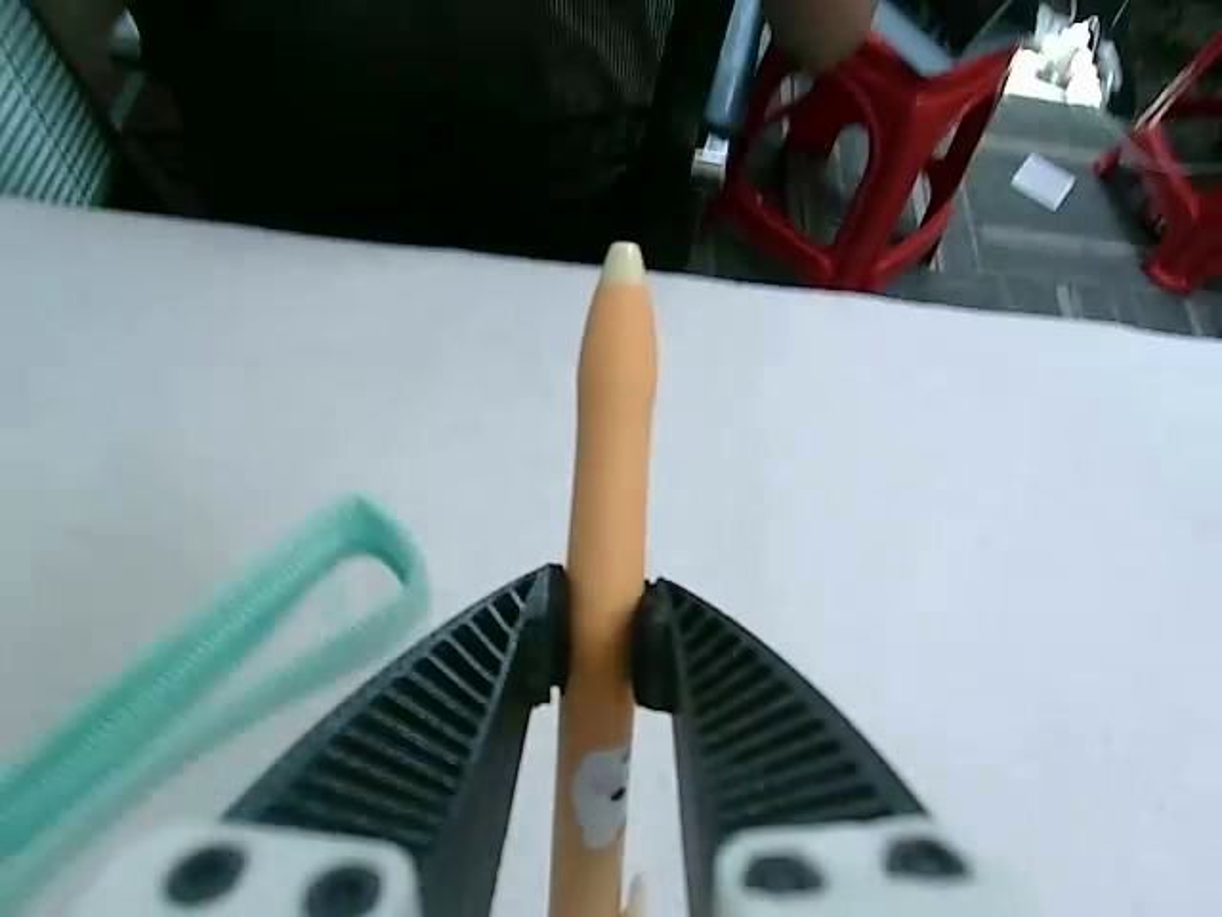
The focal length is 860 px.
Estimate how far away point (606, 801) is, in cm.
14.4
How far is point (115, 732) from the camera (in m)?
0.352
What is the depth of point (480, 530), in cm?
41.4
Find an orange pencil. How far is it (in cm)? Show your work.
Pixel: (617, 371)
Opposite edges: (570, 578), (642, 582)
Size in the image = √((642 - 570)² + (582 - 578)²) = 72 px
True size ≈ 1.2 cm
Depth = focal length · true size / size in the image = 860 · 1.2 / 72 = 14.3 cm
